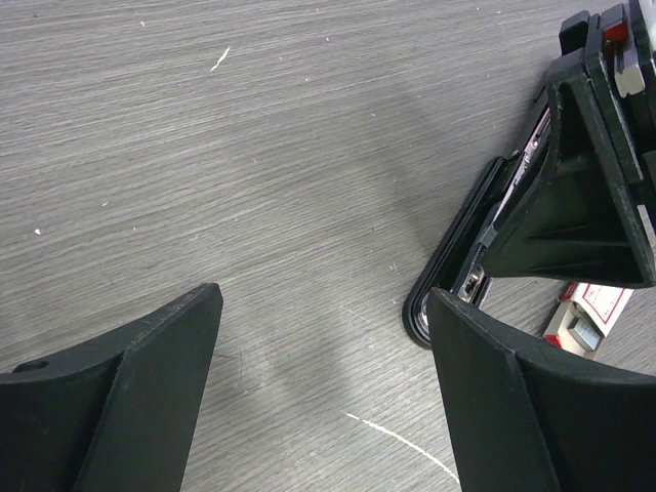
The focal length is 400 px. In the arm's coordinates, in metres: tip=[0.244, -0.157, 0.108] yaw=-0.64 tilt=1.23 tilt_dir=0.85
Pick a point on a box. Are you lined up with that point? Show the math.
Box: at (588, 312)
Where the gripper would land if lowered vertically: (285, 328)
Error right in the picture: about 0.205 m
Error up in the picture: about 0.017 m
Picture right, in the arm's axes = (cos(yaw), sin(yaw)) = (cos(-0.64), sin(-0.64)) = (0.802, -0.597)
Picture up, in the arm's axes = (-sin(yaw), cos(yaw)) = (0.597, 0.802)
Move = error right * picture right + error up * picture up = 0.205 * (0.802, -0.597) + 0.017 * (0.597, 0.802) = (0.175, -0.109) m
New position = tip + move = (0.244, -0.157) + (0.175, -0.109) = (0.419, -0.266) m
Distance to move = sqrt(0.175^2 + (-0.109)^2) = 0.206 m
Lined up (within 0.02 m)? 0.206 >= 0.02, so no
